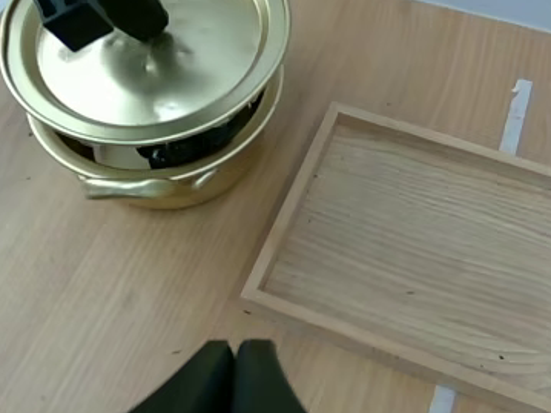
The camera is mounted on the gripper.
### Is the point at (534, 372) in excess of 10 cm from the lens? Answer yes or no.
yes

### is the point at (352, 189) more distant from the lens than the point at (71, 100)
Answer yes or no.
yes

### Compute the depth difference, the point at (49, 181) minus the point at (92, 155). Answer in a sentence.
The depth gap between the point at (92, 155) and the farther point at (49, 181) is 7.4 cm.

